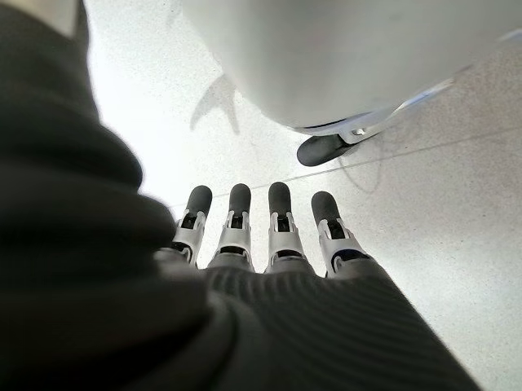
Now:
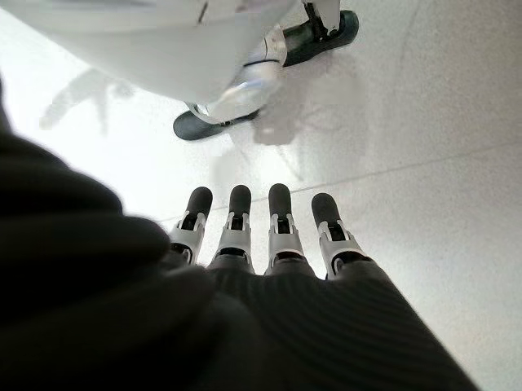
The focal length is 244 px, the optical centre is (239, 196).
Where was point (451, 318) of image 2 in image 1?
[471, 317]
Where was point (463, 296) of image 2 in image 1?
[484, 292]
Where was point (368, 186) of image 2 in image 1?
[372, 171]
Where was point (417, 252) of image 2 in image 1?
[428, 242]
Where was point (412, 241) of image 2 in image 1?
[422, 229]
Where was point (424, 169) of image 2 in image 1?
[433, 153]
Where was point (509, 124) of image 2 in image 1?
out of view
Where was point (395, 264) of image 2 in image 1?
[404, 253]
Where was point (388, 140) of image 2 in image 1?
[393, 125]
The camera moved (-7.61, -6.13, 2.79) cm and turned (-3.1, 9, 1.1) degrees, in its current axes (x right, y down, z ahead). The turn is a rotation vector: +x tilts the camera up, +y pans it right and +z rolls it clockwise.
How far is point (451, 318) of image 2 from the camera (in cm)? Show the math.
In image 1: (471, 317)
Lens distortion: small
With the camera's turn undone = (471, 317) rotated by (3.1, -9, -1.1) degrees = (405, 284)
Disparity in x = 405 - 451 = -46 px
Pixels from centre = 405 - 239 = 166 px
Depth = (focal length × move right - pixels from centre × move ahead) / disparity = (244 × (-7.61) - 166 × 2.79) / (-46) = (-1856.84 - 463.14) / (-46) = -2319.98 / (-46) = 50.4 cm
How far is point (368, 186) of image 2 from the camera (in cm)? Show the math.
In image 1: (372, 171)
Lens distortion: small
With the camera's turn undone = (372, 171) rotated by (3.1, -9, -1.1) degrees = (326, 158)
Disparity in x = 326 - 368 = -42 px
Pixels from centre = 326 - 239 = 87 px
Depth = (focal length × move right - pixels from centre × move ahead) / disparity = (244 × (-7.61) - 87 × 2.79) / (-42) = (-1856.84 - 242.73) / (-42) = -2099.57 / (-42) = 50.0 cm
